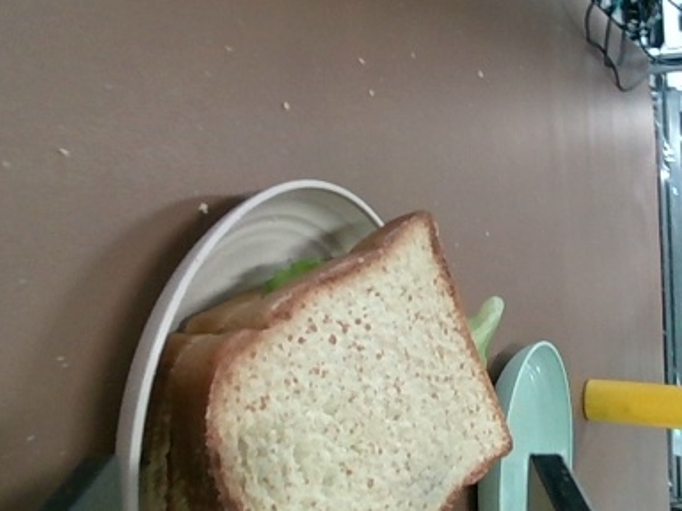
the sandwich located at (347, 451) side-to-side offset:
right by 0.2 cm
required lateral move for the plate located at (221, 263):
left
